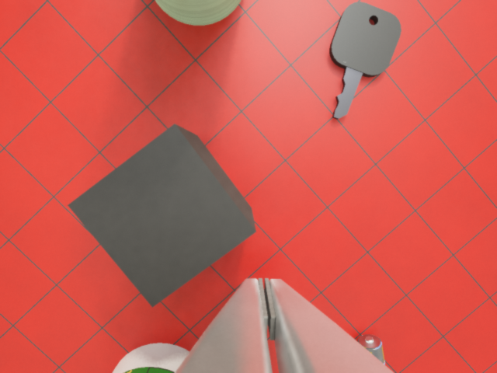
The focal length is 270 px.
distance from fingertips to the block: 5.9 centimeters
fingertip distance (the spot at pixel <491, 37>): 15.0 centimeters
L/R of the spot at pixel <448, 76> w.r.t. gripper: right
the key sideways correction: right 4.3 centimeters
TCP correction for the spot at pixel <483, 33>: right 9.8 centimeters, up 11.0 centimeters
